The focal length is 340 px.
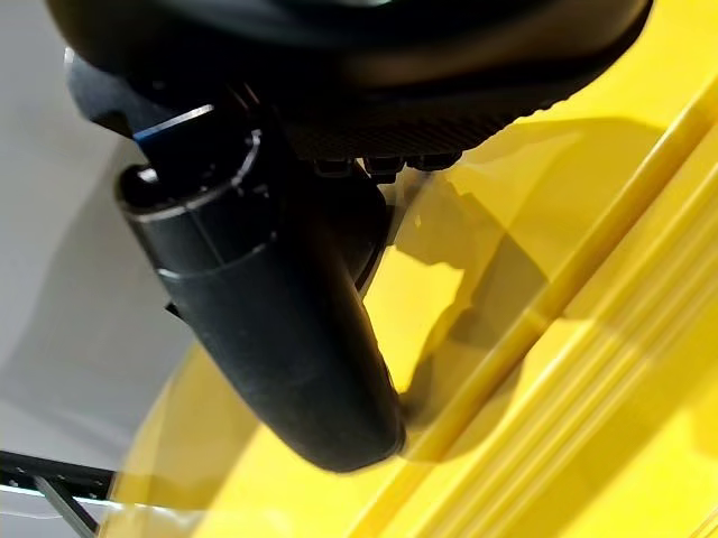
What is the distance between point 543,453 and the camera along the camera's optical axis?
9.9 cm

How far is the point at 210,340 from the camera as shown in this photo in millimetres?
62

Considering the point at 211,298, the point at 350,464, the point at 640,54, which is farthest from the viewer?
the point at 640,54

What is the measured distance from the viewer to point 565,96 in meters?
0.054

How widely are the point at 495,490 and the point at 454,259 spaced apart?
78 mm

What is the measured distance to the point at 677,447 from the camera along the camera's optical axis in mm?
85

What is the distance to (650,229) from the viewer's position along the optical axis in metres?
0.092

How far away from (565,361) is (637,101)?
0.086 meters

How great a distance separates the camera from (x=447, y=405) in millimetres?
102

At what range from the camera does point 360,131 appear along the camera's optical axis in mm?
60

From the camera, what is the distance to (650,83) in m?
0.106

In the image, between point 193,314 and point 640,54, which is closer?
point 193,314

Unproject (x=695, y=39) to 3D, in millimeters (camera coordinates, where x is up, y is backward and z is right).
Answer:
(75, -101, 105)

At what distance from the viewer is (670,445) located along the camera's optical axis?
3.40 inches

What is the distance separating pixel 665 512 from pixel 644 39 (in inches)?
5.78

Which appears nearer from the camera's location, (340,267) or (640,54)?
(340,267)

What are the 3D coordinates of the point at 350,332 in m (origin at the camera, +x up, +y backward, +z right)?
(-0.010, -0.066, -0.001)

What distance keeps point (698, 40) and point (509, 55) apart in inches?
4.29

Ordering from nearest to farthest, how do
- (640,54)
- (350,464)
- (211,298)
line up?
(211,298) < (350,464) < (640,54)

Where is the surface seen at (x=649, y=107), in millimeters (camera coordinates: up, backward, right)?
(53, -103, 89)

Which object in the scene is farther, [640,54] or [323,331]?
[640,54]

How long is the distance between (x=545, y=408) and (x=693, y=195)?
0.225 ft
